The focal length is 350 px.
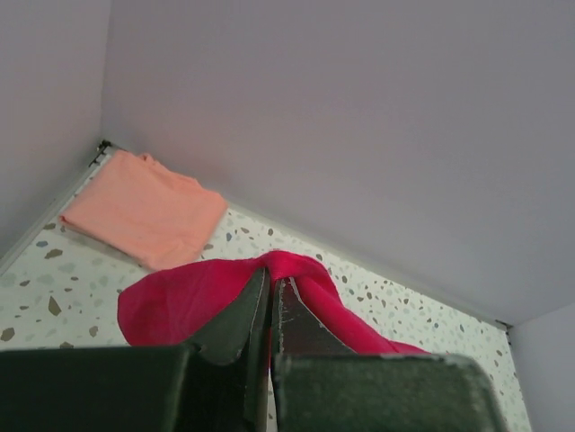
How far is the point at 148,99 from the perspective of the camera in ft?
2.141

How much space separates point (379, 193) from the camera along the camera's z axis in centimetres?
72.1

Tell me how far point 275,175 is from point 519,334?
832mm

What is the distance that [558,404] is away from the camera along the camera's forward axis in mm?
818

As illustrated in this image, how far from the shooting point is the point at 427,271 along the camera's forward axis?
88.0 cm

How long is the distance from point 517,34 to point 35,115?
0.682m

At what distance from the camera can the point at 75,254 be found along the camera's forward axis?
0.580 metres

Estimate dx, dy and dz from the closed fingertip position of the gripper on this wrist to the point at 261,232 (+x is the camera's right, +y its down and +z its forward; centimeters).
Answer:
(-6.2, 0.6, 63.7)

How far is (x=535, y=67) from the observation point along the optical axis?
0.503 meters

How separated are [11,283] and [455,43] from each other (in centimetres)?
73.9

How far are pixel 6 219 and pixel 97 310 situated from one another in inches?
7.68

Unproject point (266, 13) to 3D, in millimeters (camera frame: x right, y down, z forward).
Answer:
(-40, -301, 510)

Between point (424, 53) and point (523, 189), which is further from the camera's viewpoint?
point (523, 189)

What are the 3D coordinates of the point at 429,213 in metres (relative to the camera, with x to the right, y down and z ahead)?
(0.289, -0.011, 0.739)

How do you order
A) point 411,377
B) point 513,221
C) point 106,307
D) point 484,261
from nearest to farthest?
point 411,377, point 106,307, point 513,221, point 484,261

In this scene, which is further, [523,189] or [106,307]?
[523,189]

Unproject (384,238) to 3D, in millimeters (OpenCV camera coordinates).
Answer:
(211, 45, 816)

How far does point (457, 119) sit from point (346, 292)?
16.68 inches

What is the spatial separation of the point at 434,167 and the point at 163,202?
52.3cm

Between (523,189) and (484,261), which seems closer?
(523,189)

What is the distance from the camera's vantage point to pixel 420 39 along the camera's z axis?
1.641 feet

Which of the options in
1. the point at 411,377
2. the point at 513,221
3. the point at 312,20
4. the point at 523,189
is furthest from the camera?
the point at 513,221

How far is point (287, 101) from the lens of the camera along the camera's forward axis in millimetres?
605

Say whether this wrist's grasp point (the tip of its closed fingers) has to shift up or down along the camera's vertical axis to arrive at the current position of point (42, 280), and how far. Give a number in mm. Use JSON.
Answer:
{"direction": "down", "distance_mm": 71}

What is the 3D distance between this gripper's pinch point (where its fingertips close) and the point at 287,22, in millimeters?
482

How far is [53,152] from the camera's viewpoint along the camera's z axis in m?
0.581

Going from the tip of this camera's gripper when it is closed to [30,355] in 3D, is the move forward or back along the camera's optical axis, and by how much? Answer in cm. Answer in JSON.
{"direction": "back", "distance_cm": 11.5}
